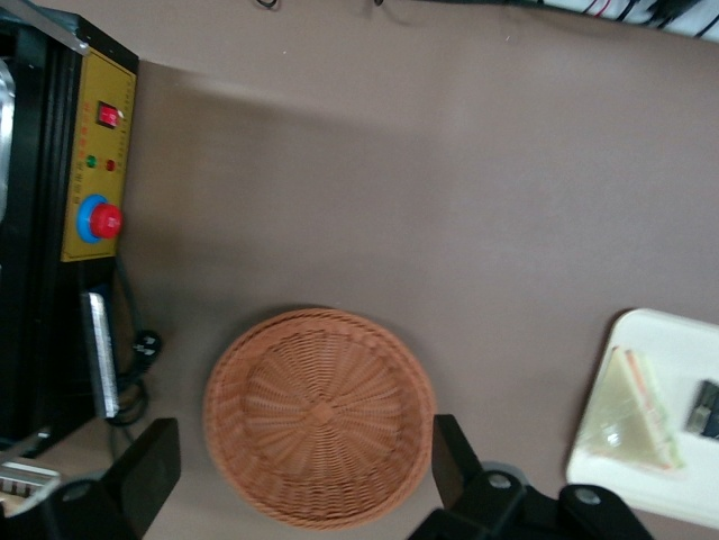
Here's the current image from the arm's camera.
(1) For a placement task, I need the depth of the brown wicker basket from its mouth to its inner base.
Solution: About 2 inches
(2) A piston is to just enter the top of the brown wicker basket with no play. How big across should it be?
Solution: About 11 inches
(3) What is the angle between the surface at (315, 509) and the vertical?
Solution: About 43 deg
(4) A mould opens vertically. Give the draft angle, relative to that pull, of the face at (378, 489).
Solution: About 44 deg
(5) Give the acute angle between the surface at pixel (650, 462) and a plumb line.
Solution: About 90 deg
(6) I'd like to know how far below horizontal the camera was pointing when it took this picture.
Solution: About 83 deg
